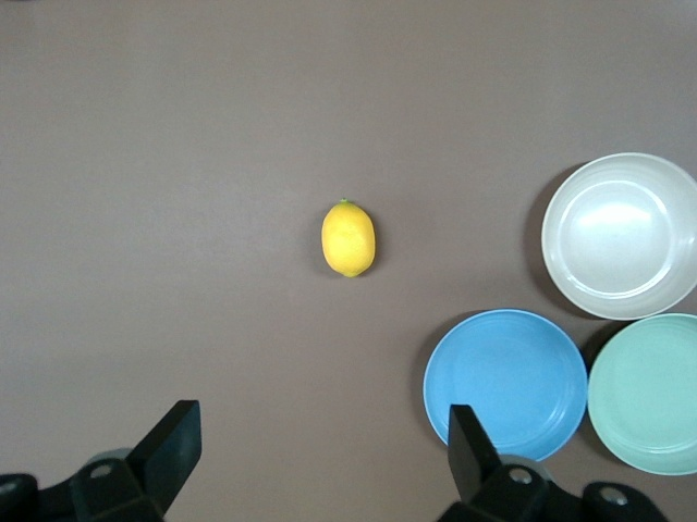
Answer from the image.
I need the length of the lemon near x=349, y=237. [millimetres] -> 90 millimetres
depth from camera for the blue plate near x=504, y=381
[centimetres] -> 52.5 centimetres
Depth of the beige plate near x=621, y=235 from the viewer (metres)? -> 0.511 metres
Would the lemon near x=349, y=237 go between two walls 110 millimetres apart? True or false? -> true
